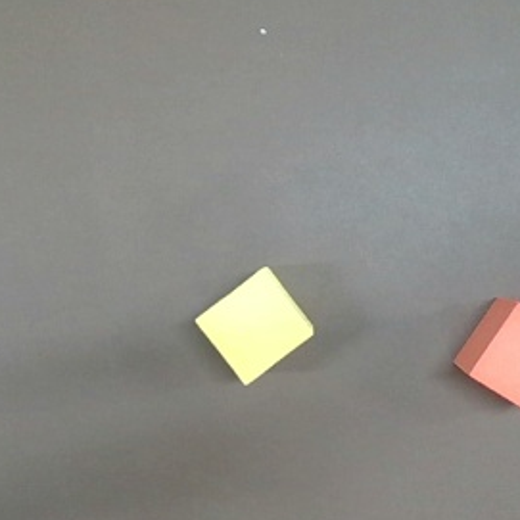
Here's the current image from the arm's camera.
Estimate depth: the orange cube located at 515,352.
0.525 m
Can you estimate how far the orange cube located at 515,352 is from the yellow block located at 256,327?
0.184 m
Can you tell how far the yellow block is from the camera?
0.529 m
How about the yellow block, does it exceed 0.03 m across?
Yes
